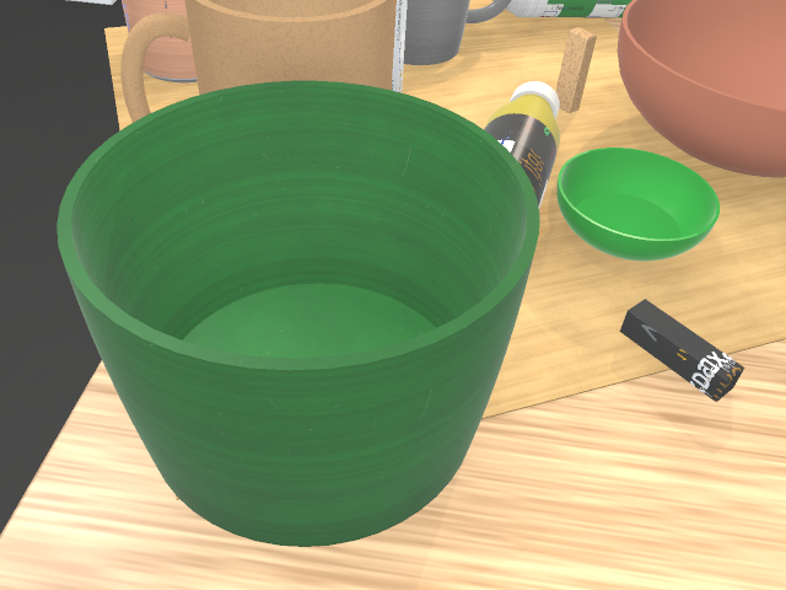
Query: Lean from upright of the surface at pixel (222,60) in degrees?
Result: 1
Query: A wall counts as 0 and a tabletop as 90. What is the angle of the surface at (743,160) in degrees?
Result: 38
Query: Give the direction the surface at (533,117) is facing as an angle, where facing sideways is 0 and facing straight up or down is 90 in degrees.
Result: 76
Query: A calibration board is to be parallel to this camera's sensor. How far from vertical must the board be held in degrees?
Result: 43
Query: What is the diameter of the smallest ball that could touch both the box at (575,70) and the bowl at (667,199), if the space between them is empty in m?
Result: 0.087
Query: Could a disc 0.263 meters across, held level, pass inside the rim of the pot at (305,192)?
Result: no
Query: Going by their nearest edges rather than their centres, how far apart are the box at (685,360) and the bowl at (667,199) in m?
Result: 0.027
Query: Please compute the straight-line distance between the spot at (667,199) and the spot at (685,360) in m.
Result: 0.121
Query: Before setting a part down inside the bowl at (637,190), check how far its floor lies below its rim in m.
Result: 0.022
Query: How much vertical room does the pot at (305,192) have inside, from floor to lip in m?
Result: 0.099
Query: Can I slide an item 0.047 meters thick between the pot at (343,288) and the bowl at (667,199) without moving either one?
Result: yes
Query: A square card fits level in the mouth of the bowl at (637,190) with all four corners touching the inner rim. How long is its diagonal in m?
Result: 0.079
